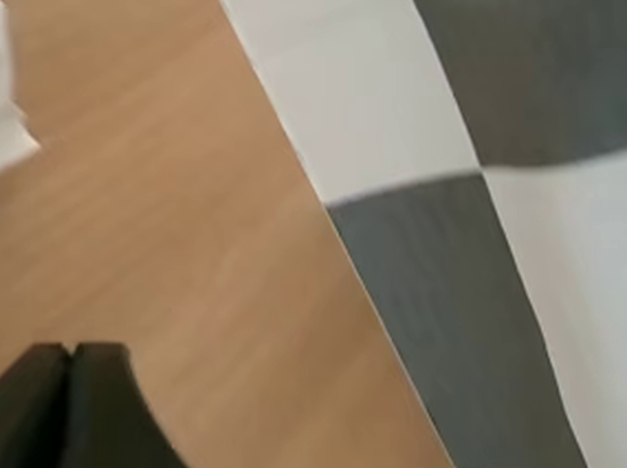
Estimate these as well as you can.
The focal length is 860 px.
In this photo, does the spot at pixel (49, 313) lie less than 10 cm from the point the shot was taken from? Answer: no
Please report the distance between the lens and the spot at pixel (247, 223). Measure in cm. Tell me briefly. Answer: Around 37.3 cm.
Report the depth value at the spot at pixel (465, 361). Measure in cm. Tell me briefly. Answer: Close to 41.3 cm.
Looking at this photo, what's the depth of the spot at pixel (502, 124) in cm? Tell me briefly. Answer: Somewhere near 33.6 cm.
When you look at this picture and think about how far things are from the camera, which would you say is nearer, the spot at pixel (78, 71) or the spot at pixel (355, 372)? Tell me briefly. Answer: The spot at pixel (78, 71) is closer to the camera.
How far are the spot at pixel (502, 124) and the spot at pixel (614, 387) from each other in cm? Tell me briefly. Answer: Best guess: 11.3 cm.
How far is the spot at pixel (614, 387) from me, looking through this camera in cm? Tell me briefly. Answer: Close to 36.1 cm.
